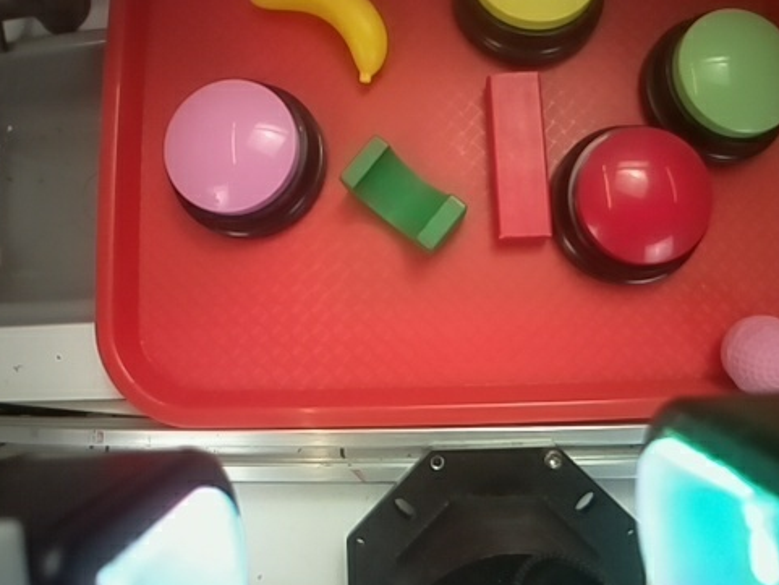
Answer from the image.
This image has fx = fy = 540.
**Direction check: does moving the red block seen at (520, 154) to the pink button mean going left or right in the image?**
left

**Is the red block seen at (520, 154) skinnier than 1.9 in? True or false?**
True.

**Which vertical direction in the frame gets the green arched block seen at (404, 192) over to the banana?**
up

**Would a person carrying the banana over to the red block seen at (520, 154) have to move it toward the right or the left side of the photo?**
right

**Quick one: in the image, is the pink button right of the red tray seen at (441, 367) or left of it?**
left

